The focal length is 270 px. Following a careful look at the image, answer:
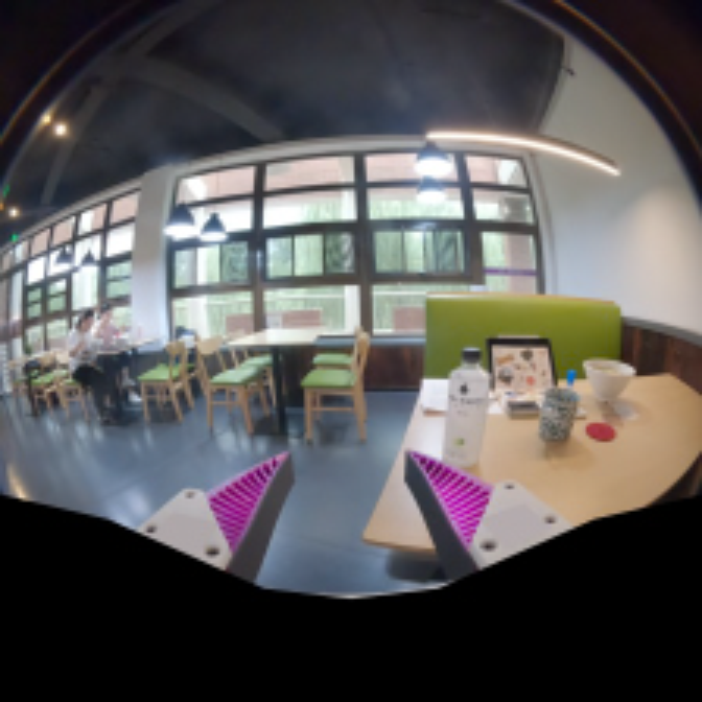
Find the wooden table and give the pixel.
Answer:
[644, 465]

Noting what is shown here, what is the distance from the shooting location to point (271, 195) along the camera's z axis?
10.116ft

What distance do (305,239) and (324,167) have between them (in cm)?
104.9

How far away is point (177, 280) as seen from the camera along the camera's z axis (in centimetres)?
309.3

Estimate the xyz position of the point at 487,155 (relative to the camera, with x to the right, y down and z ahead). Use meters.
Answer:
(1.811, -2.615, 2.614)

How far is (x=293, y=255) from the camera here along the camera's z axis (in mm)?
3244

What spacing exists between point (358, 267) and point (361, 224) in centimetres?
56.2

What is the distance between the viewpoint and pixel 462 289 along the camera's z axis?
10.071 feet

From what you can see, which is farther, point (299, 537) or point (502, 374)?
point (299, 537)

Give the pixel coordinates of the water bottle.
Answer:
(468,412)

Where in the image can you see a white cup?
(606, 383)

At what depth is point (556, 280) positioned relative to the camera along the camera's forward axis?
251.2 cm

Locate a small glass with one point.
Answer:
(559,412)

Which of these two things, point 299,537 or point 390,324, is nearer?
point 299,537

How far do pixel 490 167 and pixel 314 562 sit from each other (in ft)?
14.117

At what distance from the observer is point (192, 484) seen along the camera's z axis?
134.6 centimetres

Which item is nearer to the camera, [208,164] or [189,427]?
[189,427]

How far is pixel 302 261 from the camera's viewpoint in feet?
10.683

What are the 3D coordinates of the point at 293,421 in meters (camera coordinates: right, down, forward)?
(-0.553, 0.667, 2.438)

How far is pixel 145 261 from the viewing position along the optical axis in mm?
2561

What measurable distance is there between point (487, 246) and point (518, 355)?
2719 mm
